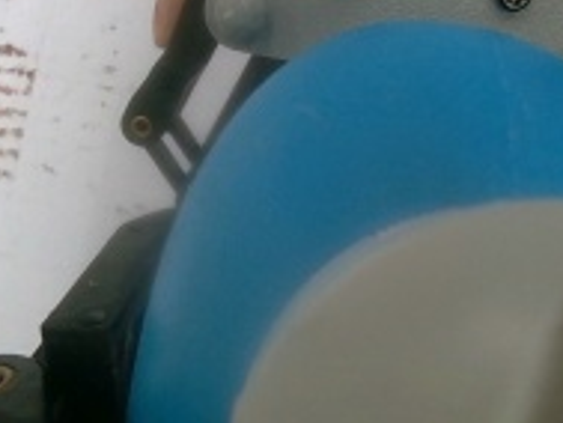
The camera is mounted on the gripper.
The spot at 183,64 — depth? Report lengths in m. 0.144 m.
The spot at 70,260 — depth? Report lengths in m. 0.354 m.
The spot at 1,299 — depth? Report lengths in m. 0.354 m.
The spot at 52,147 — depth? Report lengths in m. 0.354 m.
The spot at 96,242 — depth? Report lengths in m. 0.354 m.
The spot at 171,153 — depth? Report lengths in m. 0.165 m.
